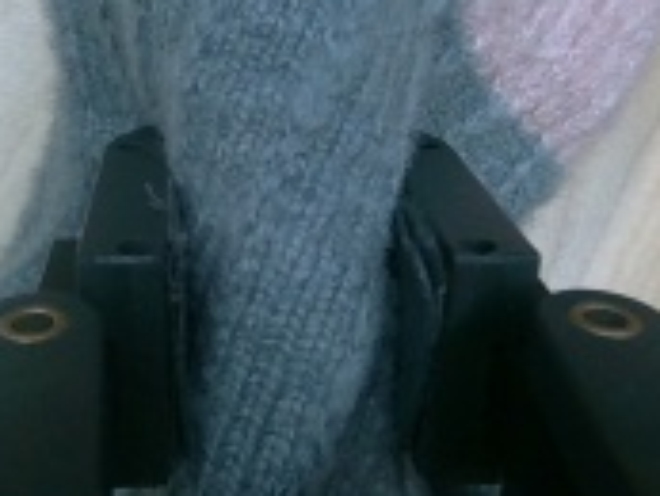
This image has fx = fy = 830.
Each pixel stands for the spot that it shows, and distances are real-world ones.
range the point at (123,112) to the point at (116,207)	3 cm.
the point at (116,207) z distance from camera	8 cm.
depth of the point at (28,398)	6 cm.
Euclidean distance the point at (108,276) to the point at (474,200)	4 cm.
